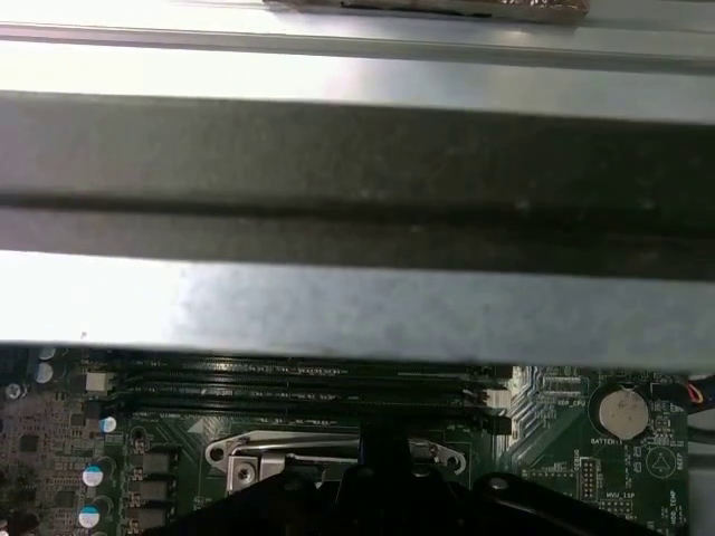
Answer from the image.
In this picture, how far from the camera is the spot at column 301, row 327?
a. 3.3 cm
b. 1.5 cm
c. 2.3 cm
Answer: a.
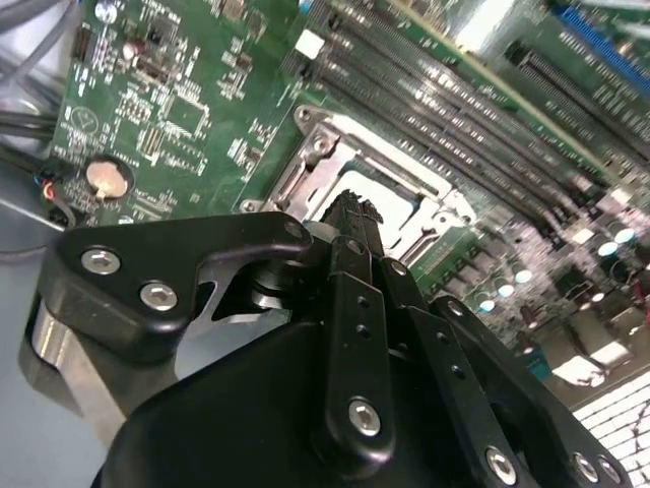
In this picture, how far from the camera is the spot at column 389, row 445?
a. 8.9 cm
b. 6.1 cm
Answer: b.
